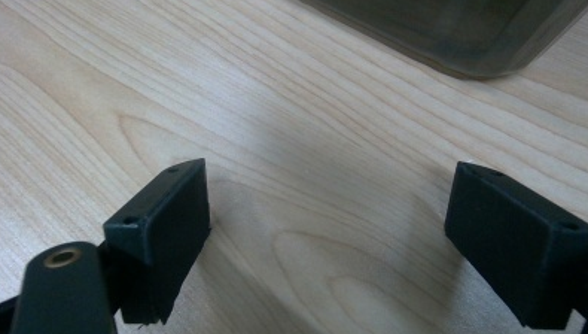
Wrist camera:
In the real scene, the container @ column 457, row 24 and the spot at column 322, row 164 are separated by 72 mm, point to point.
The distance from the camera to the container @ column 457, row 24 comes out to 117 mm.
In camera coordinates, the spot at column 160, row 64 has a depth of 135 mm.
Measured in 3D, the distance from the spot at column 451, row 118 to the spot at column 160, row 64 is 119 mm.
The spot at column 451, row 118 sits 122 mm from the camera.
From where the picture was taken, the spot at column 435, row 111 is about 123 mm away.
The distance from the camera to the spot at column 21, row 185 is 109 mm.
